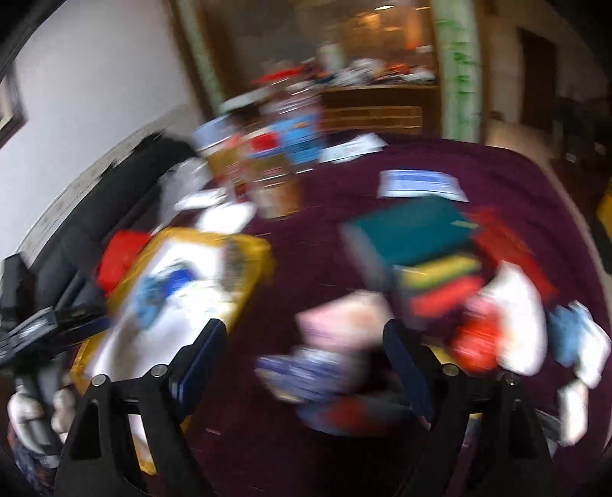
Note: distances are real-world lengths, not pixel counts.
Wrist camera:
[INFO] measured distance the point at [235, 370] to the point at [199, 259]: 19.6 cm
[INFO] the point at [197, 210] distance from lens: 48.3 cm
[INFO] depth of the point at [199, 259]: 35.4 cm
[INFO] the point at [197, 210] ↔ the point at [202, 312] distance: 30.4 cm
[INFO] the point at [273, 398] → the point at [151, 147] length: 151.6 cm
